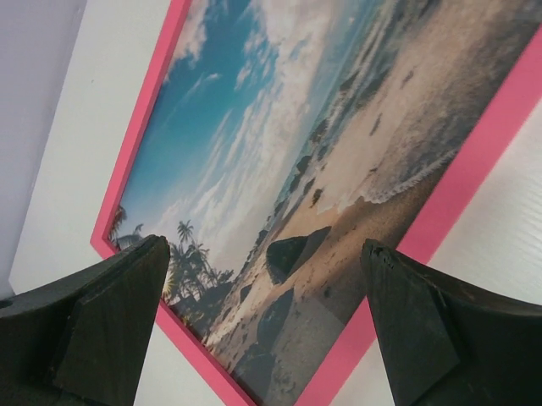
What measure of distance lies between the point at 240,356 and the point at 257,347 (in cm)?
2.3

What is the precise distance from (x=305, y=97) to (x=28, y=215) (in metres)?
0.536

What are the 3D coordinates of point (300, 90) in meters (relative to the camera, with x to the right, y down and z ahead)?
(0.024, -0.095, 0.276)

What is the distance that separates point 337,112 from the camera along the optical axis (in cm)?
25.8

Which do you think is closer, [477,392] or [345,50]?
[477,392]

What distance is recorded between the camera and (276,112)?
11.34 inches

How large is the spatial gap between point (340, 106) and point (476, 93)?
91 millimetres

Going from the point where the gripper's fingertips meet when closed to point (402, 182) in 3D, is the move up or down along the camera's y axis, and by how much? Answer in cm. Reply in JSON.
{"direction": "up", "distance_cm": 3.4}

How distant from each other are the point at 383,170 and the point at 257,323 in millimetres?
170

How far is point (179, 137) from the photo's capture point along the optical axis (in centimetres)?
35.3

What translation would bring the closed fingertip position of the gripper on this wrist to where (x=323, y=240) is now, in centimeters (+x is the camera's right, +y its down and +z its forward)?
(4.4, 1.0, 11.4)

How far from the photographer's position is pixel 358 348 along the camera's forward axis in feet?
0.802

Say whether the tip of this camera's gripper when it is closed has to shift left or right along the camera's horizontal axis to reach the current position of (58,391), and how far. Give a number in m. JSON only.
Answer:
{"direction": "left", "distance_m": 0.044}

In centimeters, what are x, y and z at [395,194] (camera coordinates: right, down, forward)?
(8.7, -0.8, 23.4)

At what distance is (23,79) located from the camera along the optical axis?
467 mm

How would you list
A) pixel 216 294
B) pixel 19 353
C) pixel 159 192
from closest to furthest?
1. pixel 19 353
2. pixel 216 294
3. pixel 159 192

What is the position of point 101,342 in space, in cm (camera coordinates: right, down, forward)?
(-4.7, 3.8, 9.1)

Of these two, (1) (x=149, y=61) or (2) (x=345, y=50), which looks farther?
(1) (x=149, y=61)

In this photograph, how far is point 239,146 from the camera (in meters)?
0.310

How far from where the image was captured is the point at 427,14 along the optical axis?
0.731ft

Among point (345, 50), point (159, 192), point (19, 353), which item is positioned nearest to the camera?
point (19, 353)

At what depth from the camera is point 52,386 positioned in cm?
7.1

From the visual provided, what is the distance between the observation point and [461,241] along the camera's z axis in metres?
0.212

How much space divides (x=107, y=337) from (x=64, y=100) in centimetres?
51.6

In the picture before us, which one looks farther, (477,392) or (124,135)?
(124,135)

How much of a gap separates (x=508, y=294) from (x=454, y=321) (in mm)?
160

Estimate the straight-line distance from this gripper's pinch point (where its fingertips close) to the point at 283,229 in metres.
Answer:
0.134
